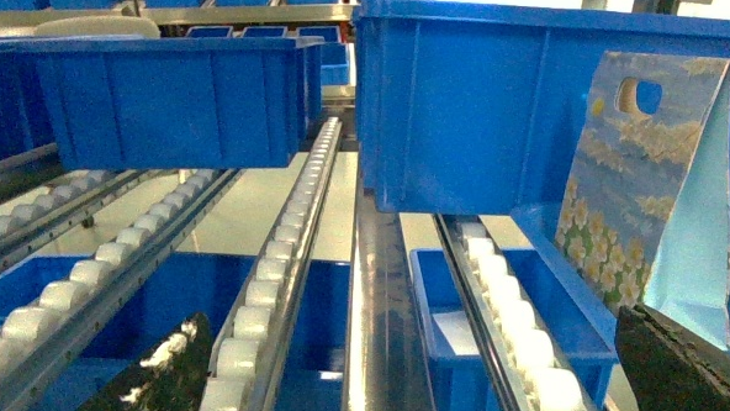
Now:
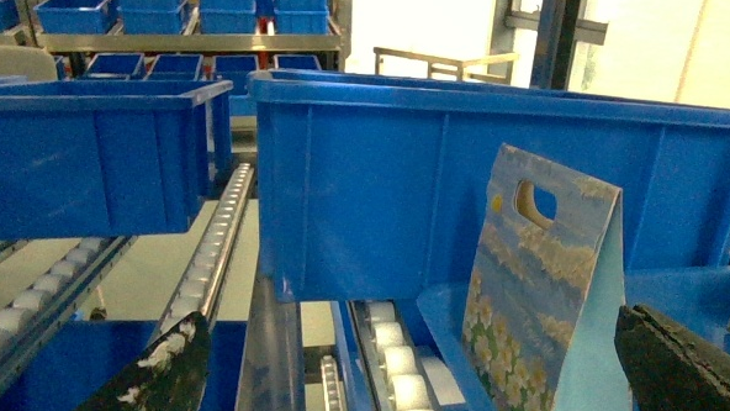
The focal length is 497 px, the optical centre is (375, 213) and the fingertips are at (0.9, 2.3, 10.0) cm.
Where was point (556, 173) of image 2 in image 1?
[663, 62]
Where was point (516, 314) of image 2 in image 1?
[613, 205]
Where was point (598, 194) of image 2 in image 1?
[707, 70]
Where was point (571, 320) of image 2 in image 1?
[672, 193]
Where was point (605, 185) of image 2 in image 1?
[715, 59]
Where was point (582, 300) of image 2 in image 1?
[685, 172]
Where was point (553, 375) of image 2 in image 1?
[650, 249]
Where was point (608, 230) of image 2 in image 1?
[716, 100]
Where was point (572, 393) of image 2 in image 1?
[668, 272]
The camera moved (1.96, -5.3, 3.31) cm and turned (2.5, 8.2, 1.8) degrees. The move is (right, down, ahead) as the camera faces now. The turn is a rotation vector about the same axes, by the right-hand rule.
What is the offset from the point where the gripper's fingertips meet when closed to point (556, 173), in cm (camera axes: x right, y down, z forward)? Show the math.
Same point in image 1: (663, 62)
Lens distortion: small
With the camera's turn undone = (663, 62) rotated by (-2.5, -8.2, -1.8) degrees = (568, 87)
Disparity in y = 87 - 173 = -86 px
Pixels from centre = 87 - 213 = -126 px
Depth = (focal length * move down - pixels from centre * move ahead) / disparity = (497 * (-5.3) - (-126) * 3.31) / (-86) = (-2634.1 - (-417.06)) / (-86) = -2217.04 / (-86) = 25.8 cm
Right of the camera = (x - centre x) * depth / focal length = (556 - 375) * 25.8 / 497 = 9.4 cm
Down from the camera = (y - centre y) * depth / focal length = (173 - 213) * 25.8 / 497 = -2.1 cm
From the fingertips = (right, down, depth) - fingertips = (9.4, -2.1, 25.8) - (0.9, 2.3, 10.0) = (8.5, -4.4, 15.8) cm
Between the fingers? no
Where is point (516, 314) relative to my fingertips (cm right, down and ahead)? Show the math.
Same point in image 1: (613, 205)
Lens distortion: small
With the camera's turn undone = (613, 205) rotated by (-2.5, -8.2, -1.8) degrees = (531, 221)
Disparity in y = 221 - 314 = -93 px
Pixels from centre = 221 - 213 = 8 px
Depth = (focal length * move down - pixels from centre * move ahead) / disparity = (497 * (-5.3) - 8 * 3.31) / (-93) = (-2634.1 - 26.48) / (-93) = -2660.58 / (-93) = 28.6 cm
Right of the camera = (x - centre x) * depth / focal length = (516 - 375) * 28.6 / 497 = 8.1 cm
Down from the camera = (y - centre y) * depth / focal length = (314 - 213) * 28.6 / 497 = 5.8 cm
From the fingertips = (right, down, depth) - fingertips = (8.1, 5.8, 28.6) - (0.9, 2.3, 10.0) = (7.2, 3.5, 18.6) cm
Between the fingers? no
